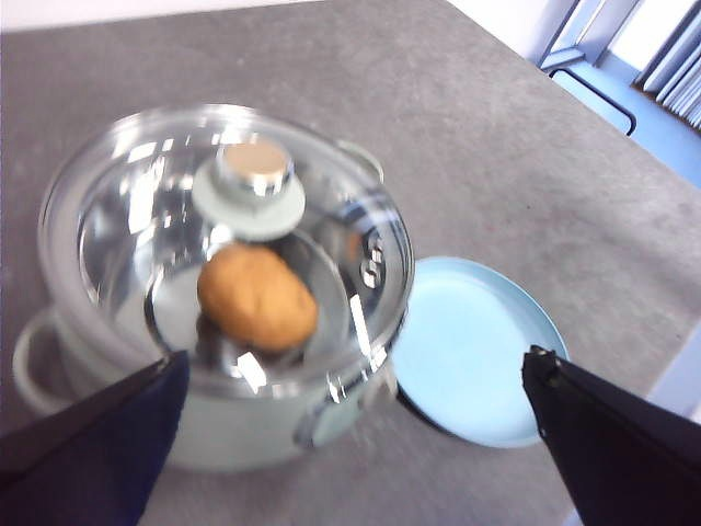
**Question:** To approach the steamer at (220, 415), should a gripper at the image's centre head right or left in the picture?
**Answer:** left

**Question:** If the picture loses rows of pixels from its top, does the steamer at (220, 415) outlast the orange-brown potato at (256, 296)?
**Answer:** yes

